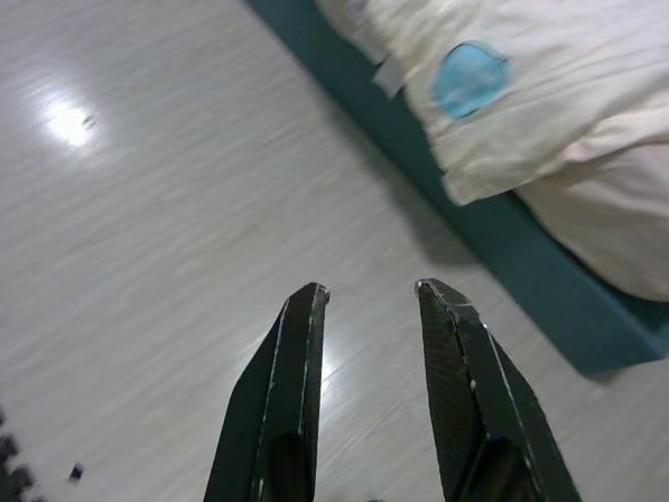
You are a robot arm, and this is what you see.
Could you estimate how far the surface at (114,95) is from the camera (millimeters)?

927 millimeters

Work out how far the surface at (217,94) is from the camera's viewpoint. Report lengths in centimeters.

94.5 centimeters

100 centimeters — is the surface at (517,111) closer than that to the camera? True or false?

true

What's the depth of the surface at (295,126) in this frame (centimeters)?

93.0 centimeters

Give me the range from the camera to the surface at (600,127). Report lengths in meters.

0.476 meters

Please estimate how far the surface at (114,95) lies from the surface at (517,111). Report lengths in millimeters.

785 millimeters

